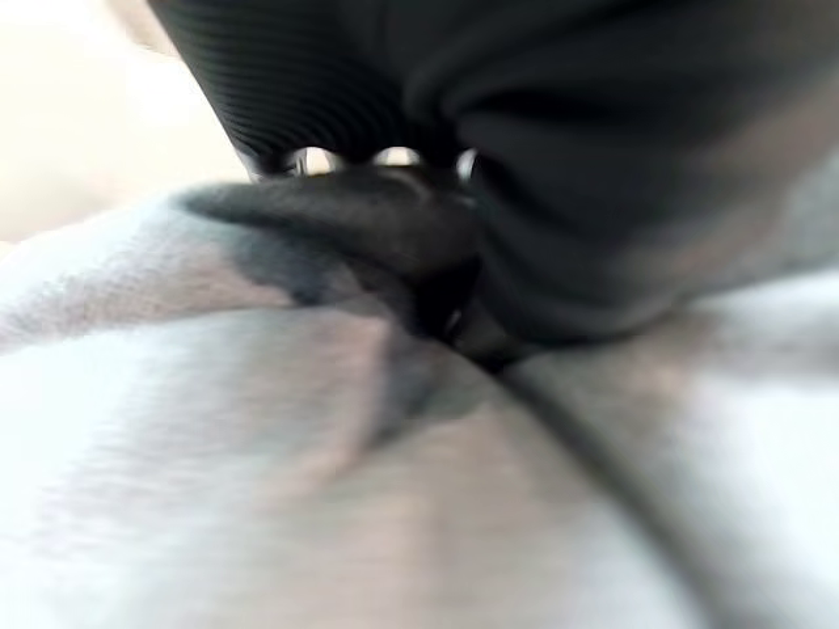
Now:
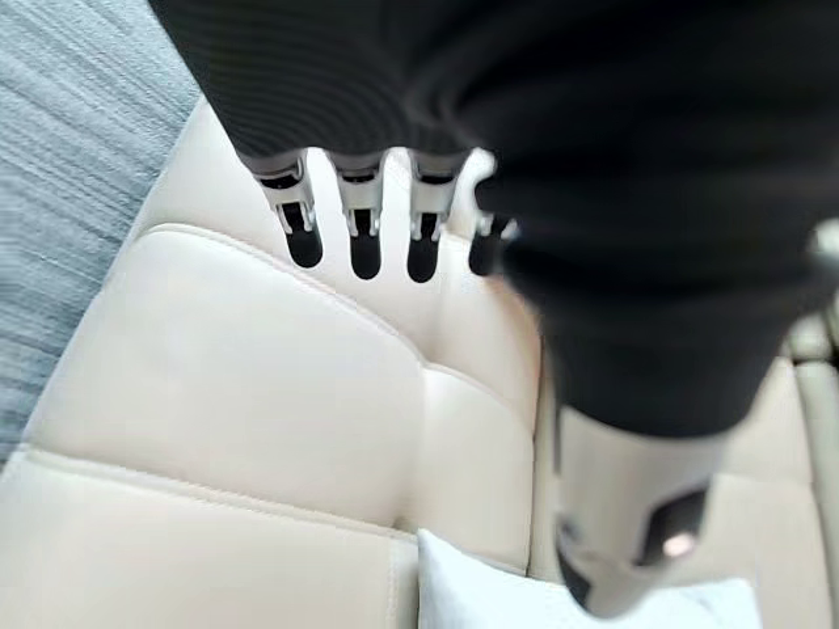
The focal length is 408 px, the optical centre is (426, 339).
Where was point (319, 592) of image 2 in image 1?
out of view
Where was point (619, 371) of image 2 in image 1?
on the gripper
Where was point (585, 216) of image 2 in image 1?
on the gripper
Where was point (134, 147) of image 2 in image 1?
out of view
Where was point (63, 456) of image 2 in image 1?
out of view
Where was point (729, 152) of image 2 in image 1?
on the gripper
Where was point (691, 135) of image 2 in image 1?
on the gripper
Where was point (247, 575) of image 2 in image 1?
out of view
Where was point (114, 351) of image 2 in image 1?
out of view
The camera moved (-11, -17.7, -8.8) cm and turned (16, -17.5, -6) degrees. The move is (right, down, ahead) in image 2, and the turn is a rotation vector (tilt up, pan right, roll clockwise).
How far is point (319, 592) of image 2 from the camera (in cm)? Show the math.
Match in image 1: out of view, so can't triangulate
Depth by eye ≈ 30.1 cm
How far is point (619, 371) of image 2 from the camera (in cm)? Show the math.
Match in image 1: it moves with the camera, so can't triangulate
Depth by eye ≈ 5.7 cm
